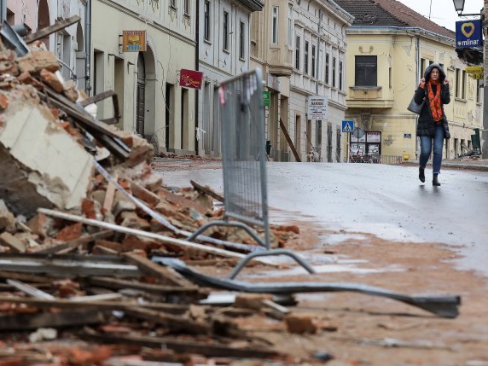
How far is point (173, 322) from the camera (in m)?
4.961
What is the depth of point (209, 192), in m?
11.219
